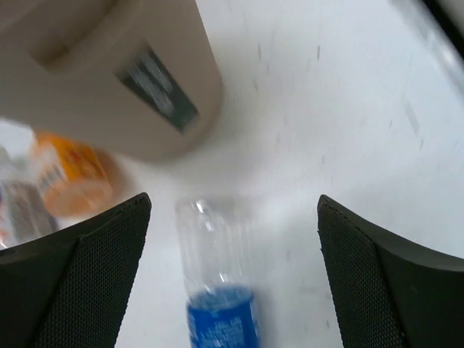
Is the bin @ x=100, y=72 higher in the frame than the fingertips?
Yes.
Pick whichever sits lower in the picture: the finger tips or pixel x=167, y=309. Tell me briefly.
In the picture, pixel x=167, y=309 appears lower than the finger tips.
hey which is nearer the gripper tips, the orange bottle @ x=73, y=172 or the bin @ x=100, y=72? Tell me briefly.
That's the bin.
